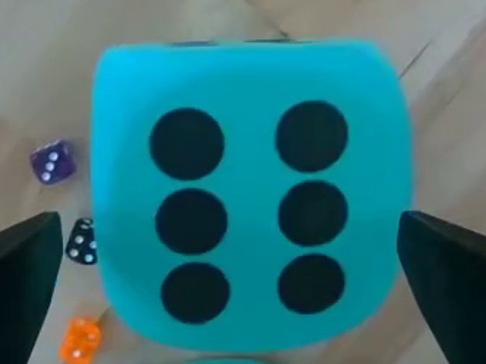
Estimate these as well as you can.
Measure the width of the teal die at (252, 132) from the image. 76 mm, roughly.
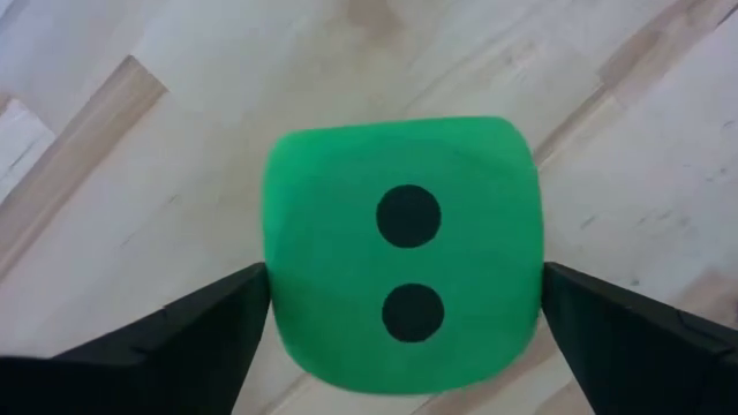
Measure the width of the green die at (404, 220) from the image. 75 mm, roughly.
